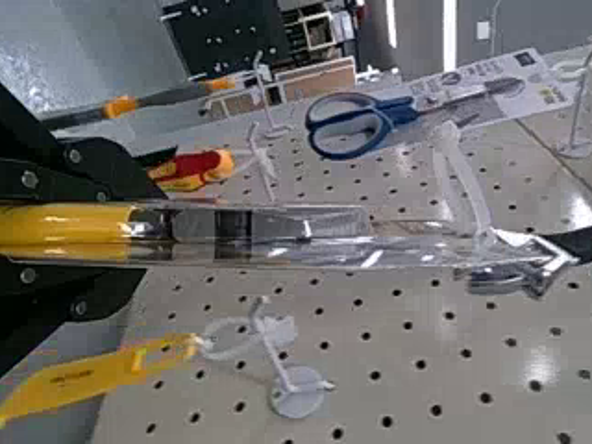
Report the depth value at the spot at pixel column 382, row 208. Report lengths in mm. About 358 millimeters.
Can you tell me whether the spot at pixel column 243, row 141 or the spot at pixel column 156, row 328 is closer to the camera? The spot at pixel column 156, row 328.
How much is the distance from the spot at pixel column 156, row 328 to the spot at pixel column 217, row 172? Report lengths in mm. About 130 millimeters.
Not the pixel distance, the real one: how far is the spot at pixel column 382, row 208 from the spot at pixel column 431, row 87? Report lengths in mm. About 111 millimeters.
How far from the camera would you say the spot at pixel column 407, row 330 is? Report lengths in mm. About 261 millimeters.
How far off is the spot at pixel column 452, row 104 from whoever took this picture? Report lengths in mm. About 304 millimeters.
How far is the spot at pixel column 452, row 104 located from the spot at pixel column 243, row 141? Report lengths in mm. About 287 millimeters.
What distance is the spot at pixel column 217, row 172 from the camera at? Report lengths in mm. About 325 millimeters.
